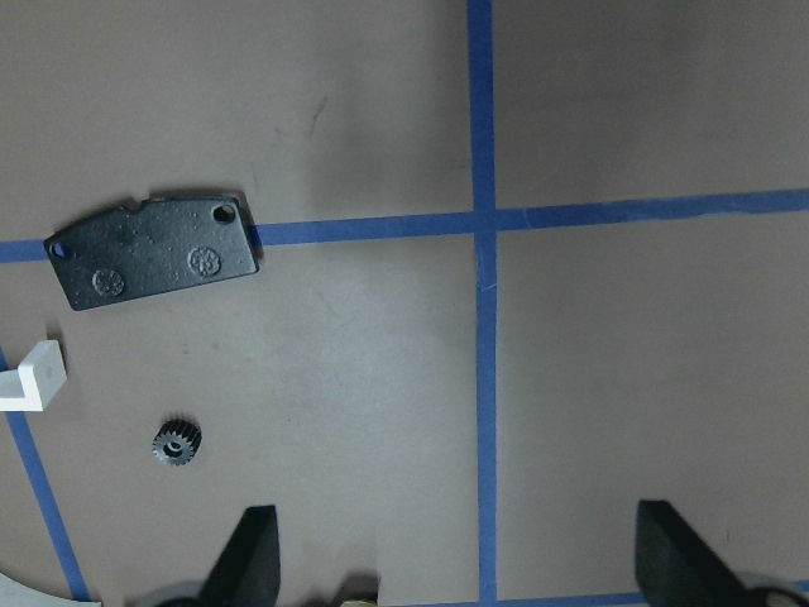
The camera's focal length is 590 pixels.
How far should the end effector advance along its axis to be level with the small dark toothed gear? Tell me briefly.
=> 14.0 cm more.
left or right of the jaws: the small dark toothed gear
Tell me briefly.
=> Left!
